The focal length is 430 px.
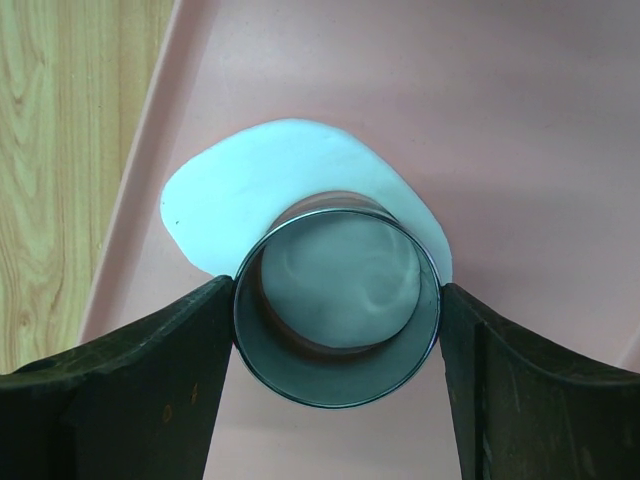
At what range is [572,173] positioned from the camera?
158mm

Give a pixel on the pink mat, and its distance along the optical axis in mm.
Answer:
[554, 120], 154 mm

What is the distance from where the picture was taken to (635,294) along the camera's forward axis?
0.17 meters

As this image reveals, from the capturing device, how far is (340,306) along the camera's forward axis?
0.17 metres

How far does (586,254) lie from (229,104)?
15.2 cm

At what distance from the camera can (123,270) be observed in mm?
179

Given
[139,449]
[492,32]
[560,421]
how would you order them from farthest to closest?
1. [492,32]
2. [139,449]
3. [560,421]

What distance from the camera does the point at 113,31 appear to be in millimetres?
158

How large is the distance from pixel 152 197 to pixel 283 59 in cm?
7.3

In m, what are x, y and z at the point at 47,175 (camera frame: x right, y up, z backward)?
(-0.104, 0.025, -0.172)

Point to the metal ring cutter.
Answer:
(336, 372)

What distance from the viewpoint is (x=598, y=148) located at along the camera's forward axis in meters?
0.15

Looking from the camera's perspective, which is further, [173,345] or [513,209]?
[513,209]

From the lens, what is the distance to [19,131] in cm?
16.8

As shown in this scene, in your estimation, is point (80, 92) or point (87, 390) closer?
point (87, 390)

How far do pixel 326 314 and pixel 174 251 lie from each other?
0.215ft

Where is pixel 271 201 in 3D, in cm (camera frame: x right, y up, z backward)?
(-1.8, 1.5, -16.6)

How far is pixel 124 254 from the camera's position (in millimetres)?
177

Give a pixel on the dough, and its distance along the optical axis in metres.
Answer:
[264, 185], 0.165 metres

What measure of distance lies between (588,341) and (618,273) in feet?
0.10
